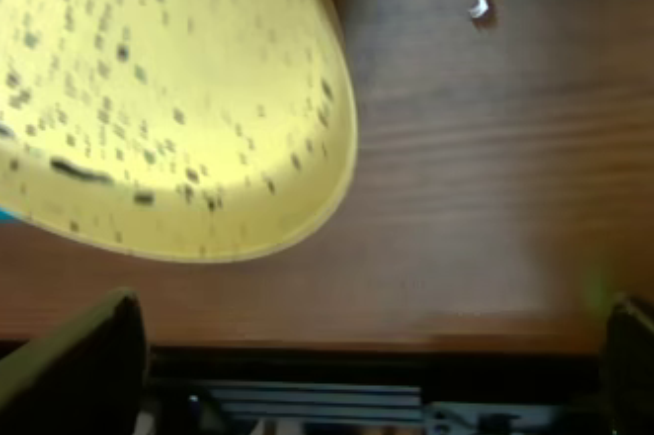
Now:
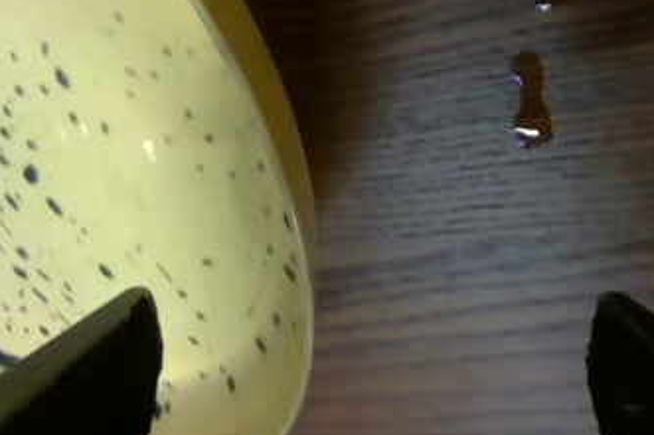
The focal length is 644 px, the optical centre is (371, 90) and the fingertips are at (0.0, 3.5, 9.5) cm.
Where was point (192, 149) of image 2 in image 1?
[258, 39]
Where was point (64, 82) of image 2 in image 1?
out of view
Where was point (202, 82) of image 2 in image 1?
out of view
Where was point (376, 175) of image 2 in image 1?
[370, 47]
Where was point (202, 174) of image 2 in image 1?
[264, 54]
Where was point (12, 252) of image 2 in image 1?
[97, 104]
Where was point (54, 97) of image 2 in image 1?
[149, 4]
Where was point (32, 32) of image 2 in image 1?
out of view
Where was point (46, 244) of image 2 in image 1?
[128, 99]
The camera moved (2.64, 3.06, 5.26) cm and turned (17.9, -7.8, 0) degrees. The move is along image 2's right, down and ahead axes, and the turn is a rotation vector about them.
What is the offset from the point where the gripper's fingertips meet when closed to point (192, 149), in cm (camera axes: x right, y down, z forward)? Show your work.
In image 1: (258, 39)
Lens distortion: small
Corrected for the turn = (258, 39) rotated by (-17.9, 7.8, 0) degrees = (346, 243)
Disparity in x = 346 - 192 = 154 px
Pixels from centre = 346 - 371 = -25 px
Depth = (focal length * move right - pixels from centre * move ahead) / disparity = (644 * 2.64 - (-25) * 5.26) / 154 = (1700.16 - (-131.5)) / 154 = 1831.66 / 154 = 11.9 cm
Right of the camera = (x - centre x) * depth / focal length = (192 - 371) * 11.9 / 644 = -3.3 cm
Down from the camera = (y - centre y) * depth / focal length = (149 - 90) * 11.9 / 644 = 1.1 cm
From the fingertips = (right, down, depth) - fingertips = (-3.3, 1.1, 11.9) - (0.0, 3.5, 9.5) = (-3.3, -2.4, 2.4) cm
Between the fingers? no
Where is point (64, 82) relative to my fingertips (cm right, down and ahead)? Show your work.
In image 1: out of view, so can't triangulate
Depth ≈ 12.7 cm
Right of the camera = (x - centre x) * depth / focal length = (64 - 371) * 12.7 / 644 = -6.1 cm
Down from the camera = (y - centre y) * depth / focal length = (82 - 90) * 12.7 / 644 = -0.2 cm
From the fingertips = (right, down, depth) - fingertips = (-6.1, -0.2, 12.7) - (0.0, 3.5, 9.5) = (-6.1, -3.7, 3.2) cm
Between the fingers? no
